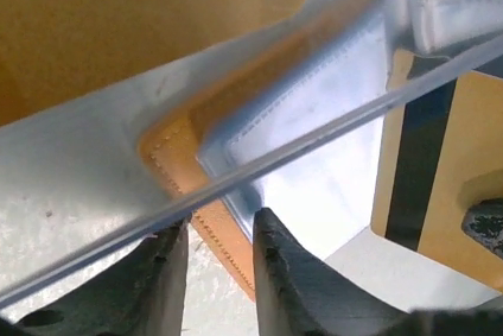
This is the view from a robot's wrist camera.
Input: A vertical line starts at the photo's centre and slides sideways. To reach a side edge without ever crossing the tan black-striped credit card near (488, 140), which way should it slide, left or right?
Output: left
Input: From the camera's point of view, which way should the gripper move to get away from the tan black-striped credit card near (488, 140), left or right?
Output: left
